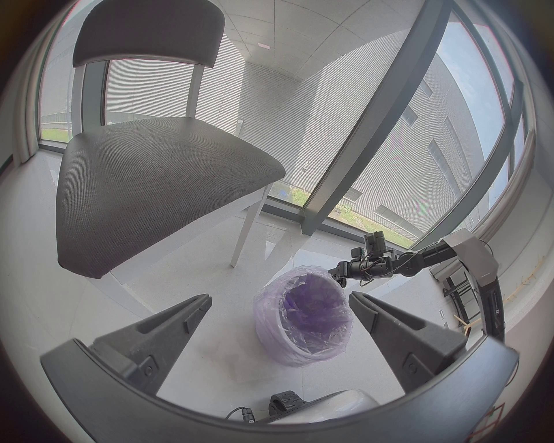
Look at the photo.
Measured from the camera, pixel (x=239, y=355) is 14.0 inches away.
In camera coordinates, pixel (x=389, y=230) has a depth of 42.8 inches.
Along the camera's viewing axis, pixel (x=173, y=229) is 5.2 inches out.
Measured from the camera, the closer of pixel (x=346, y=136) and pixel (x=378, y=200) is pixel (x=346, y=136).
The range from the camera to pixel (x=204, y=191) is 6.6 inches.
